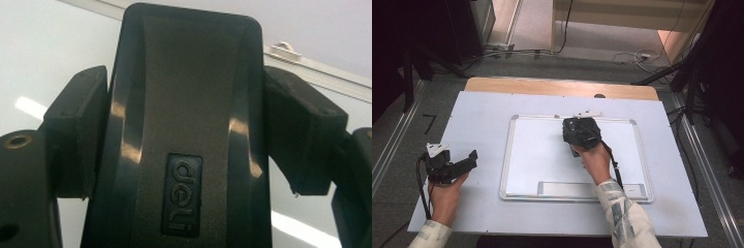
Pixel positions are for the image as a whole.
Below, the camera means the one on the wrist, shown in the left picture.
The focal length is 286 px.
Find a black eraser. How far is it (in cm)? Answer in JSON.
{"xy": [186, 149], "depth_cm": 7.5}
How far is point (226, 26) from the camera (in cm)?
8.8
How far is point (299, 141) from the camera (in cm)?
7.1
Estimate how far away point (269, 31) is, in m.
0.216
